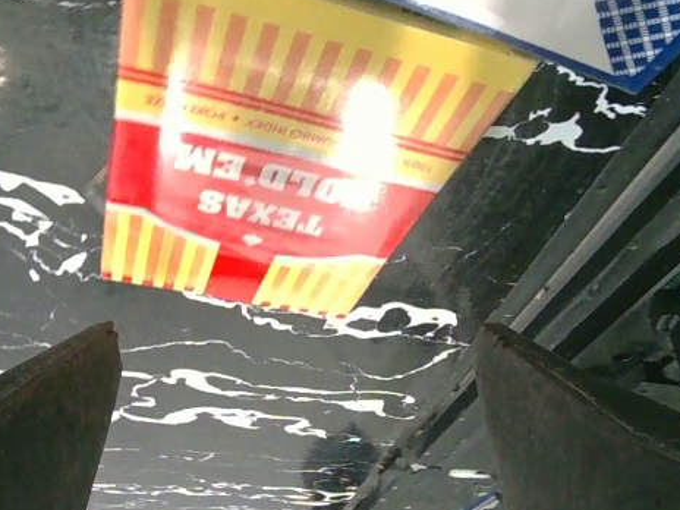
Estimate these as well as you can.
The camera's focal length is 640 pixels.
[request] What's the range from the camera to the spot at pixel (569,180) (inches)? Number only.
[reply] 6.2
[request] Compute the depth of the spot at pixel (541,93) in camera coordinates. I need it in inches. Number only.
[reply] 5.3
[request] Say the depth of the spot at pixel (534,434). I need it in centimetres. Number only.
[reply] 11.5
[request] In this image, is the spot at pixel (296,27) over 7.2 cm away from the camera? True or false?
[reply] true
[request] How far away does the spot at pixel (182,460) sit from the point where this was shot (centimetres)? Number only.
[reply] 34.6
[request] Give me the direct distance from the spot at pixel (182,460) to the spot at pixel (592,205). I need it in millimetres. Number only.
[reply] 266
